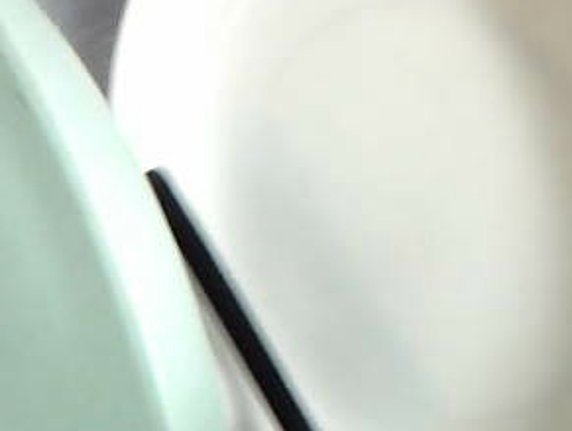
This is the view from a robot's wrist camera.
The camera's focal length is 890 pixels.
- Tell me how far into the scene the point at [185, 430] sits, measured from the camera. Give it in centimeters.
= 9.6
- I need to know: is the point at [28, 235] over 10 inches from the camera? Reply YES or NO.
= NO.
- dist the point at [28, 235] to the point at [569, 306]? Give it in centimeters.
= 12.8
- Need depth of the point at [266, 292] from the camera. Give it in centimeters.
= 28.7
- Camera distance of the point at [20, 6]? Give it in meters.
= 0.108
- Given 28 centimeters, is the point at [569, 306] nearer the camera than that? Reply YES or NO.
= YES.
